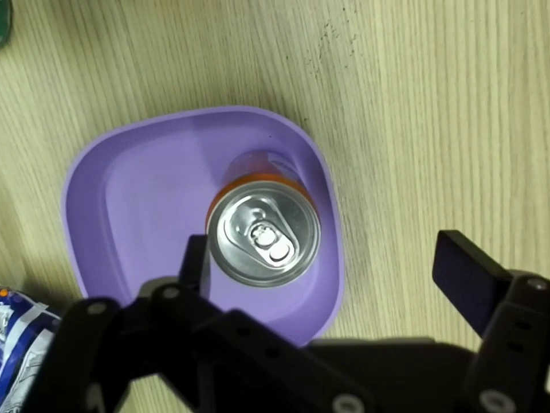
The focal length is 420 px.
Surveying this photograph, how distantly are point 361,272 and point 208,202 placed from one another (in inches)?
5.04

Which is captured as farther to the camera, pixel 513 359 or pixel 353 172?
pixel 353 172

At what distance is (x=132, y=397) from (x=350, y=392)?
1.097 ft

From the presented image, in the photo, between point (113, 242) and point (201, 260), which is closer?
point (201, 260)

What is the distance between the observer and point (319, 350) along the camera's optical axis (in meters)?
0.10

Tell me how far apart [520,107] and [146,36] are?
255mm

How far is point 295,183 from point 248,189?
0.02 metres

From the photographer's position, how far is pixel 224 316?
0.10 metres

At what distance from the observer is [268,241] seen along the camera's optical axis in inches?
7.87

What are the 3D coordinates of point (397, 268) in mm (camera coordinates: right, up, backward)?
(92, -47, -326)

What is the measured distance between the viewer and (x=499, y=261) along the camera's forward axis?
326 mm

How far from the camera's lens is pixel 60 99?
28.5cm

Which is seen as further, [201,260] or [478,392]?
[201,260]

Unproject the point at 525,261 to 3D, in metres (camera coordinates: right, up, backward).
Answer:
(0.184, -0.041, -0.326)

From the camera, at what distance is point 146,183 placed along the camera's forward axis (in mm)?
302

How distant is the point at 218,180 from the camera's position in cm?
30.2

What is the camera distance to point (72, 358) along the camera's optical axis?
0.09 meters

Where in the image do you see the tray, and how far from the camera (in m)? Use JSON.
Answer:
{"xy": [151, 183], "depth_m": 0.302}
